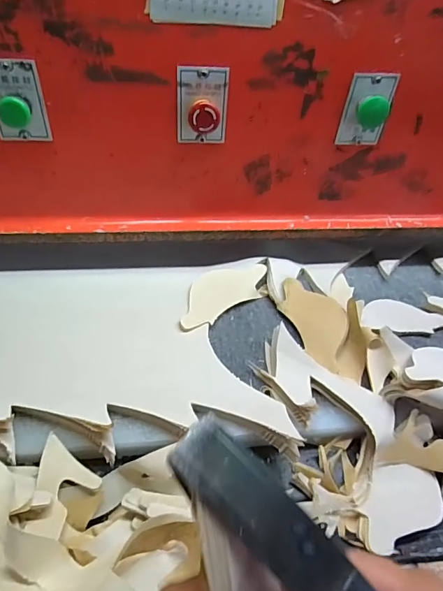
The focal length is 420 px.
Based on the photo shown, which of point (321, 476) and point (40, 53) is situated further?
point (321, 476)

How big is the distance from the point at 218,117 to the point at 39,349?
0.393 meters

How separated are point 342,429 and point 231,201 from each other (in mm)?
344

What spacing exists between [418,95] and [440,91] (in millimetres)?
28

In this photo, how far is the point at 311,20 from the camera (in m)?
0.451

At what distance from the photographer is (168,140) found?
53.2 centimetres

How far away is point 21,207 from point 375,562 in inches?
22.01

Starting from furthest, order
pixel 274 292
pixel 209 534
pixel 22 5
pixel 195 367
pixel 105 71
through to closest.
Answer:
pixel 274 292
pixel 195 367
pixel 105 71
pixel 22 5
pixel 209 534

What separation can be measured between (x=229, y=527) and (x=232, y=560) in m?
0.016

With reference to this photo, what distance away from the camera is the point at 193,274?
642 millimetres

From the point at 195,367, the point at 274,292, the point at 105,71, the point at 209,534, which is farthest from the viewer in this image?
the point at 274,292

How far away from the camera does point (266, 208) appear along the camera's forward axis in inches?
24.71

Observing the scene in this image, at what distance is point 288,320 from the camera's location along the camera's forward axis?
2.020 ft

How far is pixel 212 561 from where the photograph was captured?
0.195 m

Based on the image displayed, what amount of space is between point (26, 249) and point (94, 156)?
18.3cm

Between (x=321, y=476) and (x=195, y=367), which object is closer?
(x=321, y=476)

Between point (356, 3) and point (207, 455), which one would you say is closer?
point (207, 455)

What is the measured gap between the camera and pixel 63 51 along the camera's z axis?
44.5 cm

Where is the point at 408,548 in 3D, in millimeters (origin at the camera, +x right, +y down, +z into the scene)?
(197, 267, 443)

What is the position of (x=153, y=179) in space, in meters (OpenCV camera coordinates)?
(-0.092, -0.157, 0.567)

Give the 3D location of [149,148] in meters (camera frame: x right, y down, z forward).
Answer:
(-0.093, -0.188, 0.537)

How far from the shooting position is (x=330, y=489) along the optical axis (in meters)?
0.488

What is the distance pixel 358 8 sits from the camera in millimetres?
448
